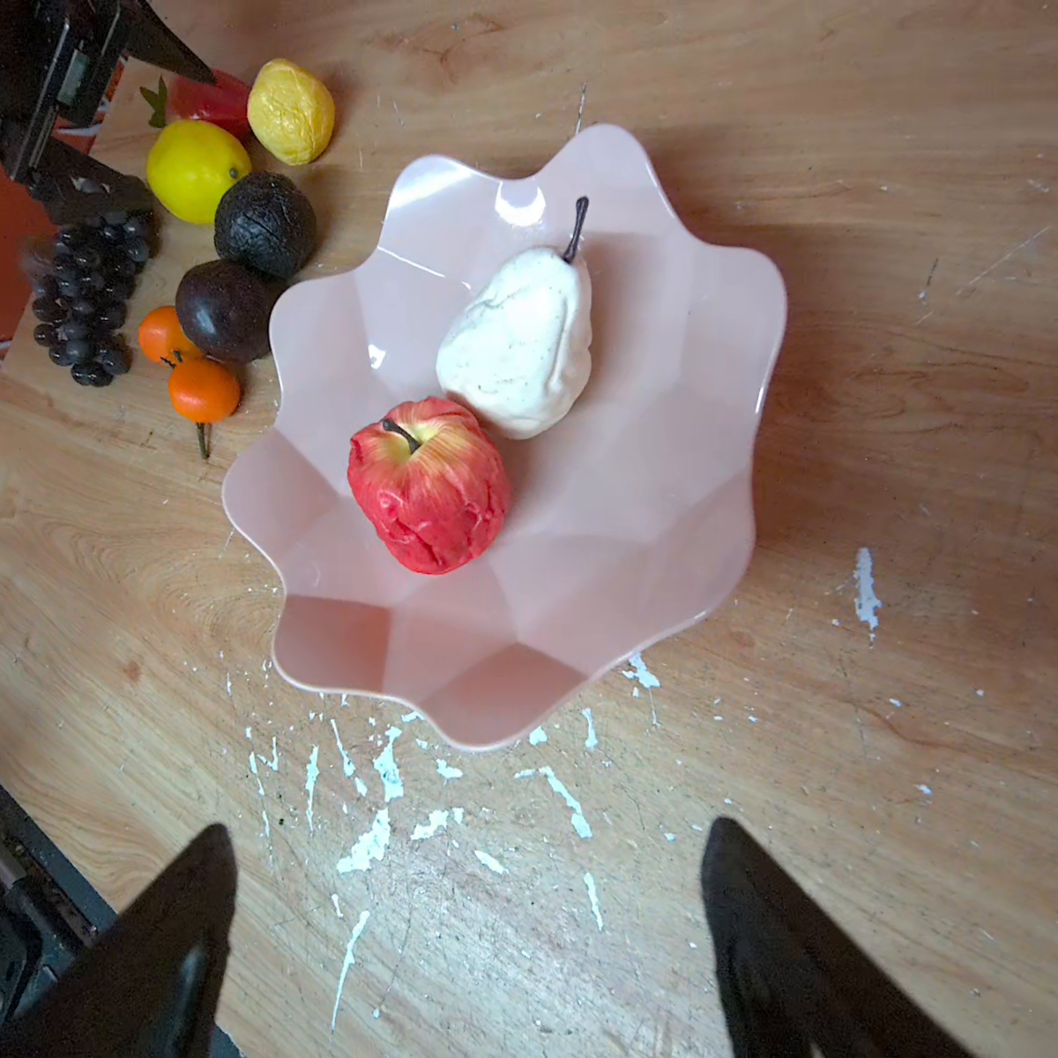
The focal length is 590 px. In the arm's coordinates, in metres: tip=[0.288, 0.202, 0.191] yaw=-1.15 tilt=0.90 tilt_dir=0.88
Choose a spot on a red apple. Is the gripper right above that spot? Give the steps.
Red apple: at (428, 475)
Where the gripper would land: (674, 763)
Error right in the image ≈ -0.070 m
Error up in the image ≈ 0.105 m
Image right, in the arm's axes = (cos(yaw), sin(yaw)) = (cos(-1.15), sin(-1.15)) = (0.408, -0.913)
Image up, in the arm's axes = (-sin(yaw), cos(yaw)) = (0.913, 0.408)
Move = error right × image right + error up × image up = -0.070 × (0.408, -0.913) + 0.105 × (0.913, 0.408) = (0.067, 0.107) m
Target = tip + move = (0.288, 0.202) + (0.067, 0.107) = (0.355, 0.309) m
Length of the move = √(0.067² + 0.107²) = 0.126 m
Lined up (within 0.02 m)? 0.126 ≥ 0.02, so no
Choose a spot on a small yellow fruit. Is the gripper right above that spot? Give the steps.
Small yellow fruit: at (293, 112)
Where the gripper would land: (674, 763)
Error right in the image ≈ -0.198 m
Error up in the image ≈ 0.381 m
Image right, in the arm's axes = (cos(yaw), sin(yaw)) = (cos(-1.15), sin(-1.15)) = (0.408, -0.913)
Image up, in the arm's axes = (-sin(yaw), cos(yaw)) = (0.913, 0.408)
Move = error right × image right + error up × image up = -0.198 × (0.408, -0.913) + 0.381 × (0.913, 0.408) = (0.267, 0.336) m
Target = tip + move = (0.288, 0.202) + (0.267, 0.336) = (0.555, 0.538) m
Length of the move = √(0.267² + 0.336²) = 0.429 m
Lined up (within 0.02 m)? 0.429 ≥ 0.02, so no
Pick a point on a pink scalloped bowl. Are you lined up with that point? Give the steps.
Pink scalloped bowl: at (616, 556)
Where the gripper would land: (674, 763)
Error right in the image ≈ -0.010 m
Error up in the image ≈ 0.077 m
Image right, in the arm's axes = (cos(yaw), sin(yaw)) = (cos(-1.15), sin(-1.15)) = (0.408, -0.913)
Image up, in the arm's axes = (-sin(yaw), cos(yaw)) = (0.913, 0.408)
Move = error right × image right + error up × image up = -0.010 × (0.408, -0.913) + 0.077 × (0.913, 0.408) = (0.066, 0.041) m
Target = tip + move = (0.288, 0.202) + (0.066, 0.041) = (0.354, 0.243) m
Length of the move = √(0.066² + 0.041²) = 0.078 m
Lined up (within 0.02 m)? 0.078 ≥ 0.02, so no
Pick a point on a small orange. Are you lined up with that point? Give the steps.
Small orange: at (164, 343)
Where the gripper would land: (674, 763)
Error right in the image ≈ -0.304 m
Error up in the image ≈ 0.248 m
Image right, in the arm's axes = (cos(yaw), sin(yaw)) = (cos(-1.15), sin(-1.15)) = (0.408, -0.913)
Image up, in the arm's axes = (-sin(yaw), cos(yaw)) = (0.913, 0.408)
Move = error right × image right + error up × image up = -0.304 × (0.408, -0.913) + 0.248 × (0.913, 0.408) = (0.102, 0.379) m
Target = tip + move = (0.288, 0.202) + (0.102, 0.379) = (0.390, 0.581) m
Length of the move = √(0.102² + 0.379²) = 0.392 m
Lined up (within 0.02 m)? 0.392 ≥ 0.02, so no
